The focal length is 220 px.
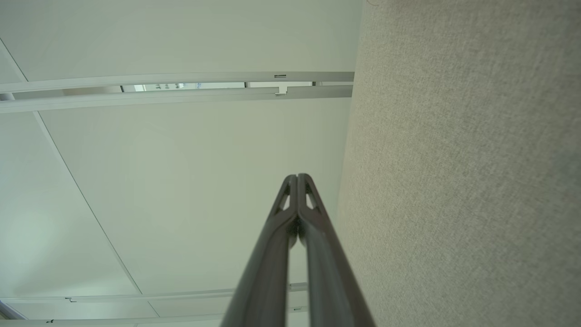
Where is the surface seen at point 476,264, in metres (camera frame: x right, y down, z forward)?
(0.126, 0.069, 0.143)

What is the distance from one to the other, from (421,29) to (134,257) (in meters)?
1.284

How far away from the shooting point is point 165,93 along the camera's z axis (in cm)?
66.6

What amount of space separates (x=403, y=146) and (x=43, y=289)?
1.770m

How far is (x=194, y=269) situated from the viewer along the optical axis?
3.527 ft

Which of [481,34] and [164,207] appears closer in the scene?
[481,34]

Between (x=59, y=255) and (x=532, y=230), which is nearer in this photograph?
(x=532, y=230)

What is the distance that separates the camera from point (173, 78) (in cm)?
64.9

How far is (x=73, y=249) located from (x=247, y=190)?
845 millimetres

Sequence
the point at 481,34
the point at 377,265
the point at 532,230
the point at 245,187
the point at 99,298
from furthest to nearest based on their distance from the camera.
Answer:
1. the point at 99,298
2. the point at 245,187
3. the point at 377,265
4. the point at 481,34
5. the point at 532,230

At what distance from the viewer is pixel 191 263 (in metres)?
1.054

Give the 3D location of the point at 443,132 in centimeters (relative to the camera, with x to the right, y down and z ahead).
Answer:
(11.8, -2.2, 16.7)

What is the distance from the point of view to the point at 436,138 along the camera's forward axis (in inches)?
6.89

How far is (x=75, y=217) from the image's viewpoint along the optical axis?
2.824 ft

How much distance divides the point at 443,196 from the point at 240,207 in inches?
32.29

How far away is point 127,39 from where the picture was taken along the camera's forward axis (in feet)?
1.944

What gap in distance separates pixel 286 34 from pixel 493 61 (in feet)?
1.957

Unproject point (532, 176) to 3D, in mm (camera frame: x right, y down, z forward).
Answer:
(126, 8, 109)

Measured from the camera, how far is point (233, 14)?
1.943 ft

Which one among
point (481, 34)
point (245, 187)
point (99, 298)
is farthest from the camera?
point (99, 298)

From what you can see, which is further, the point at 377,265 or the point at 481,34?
the point at 377,265

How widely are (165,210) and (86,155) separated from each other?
1.070ft

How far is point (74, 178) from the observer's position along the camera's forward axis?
0.780 m
